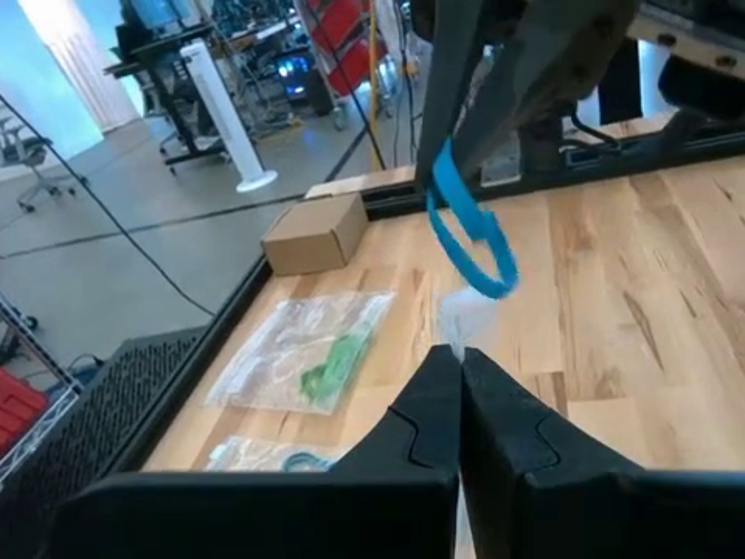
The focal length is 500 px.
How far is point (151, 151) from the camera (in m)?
4.594
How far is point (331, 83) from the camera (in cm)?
366.3
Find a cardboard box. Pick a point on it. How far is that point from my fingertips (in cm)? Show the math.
Where the fingertips would meet: at (460, 372), depth ≈ 11.0 cm
Cardboard box: at (311, 241), depth ≈ 61.5 cm
Ahead = object depth - fingertip depth = 61.5 - 11.0 = 50.5 cm
Right of the fingertips ≈ -13.5 cm
Down from the fingertips ≈ -7.1 cm
Distance = sqrt(ahead^2 + right^2 + down^2) = sqrt(50.5^2 + (-13.5)^2 + (-7.1)^2) = 52.8 cm
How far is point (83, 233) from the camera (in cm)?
366.9
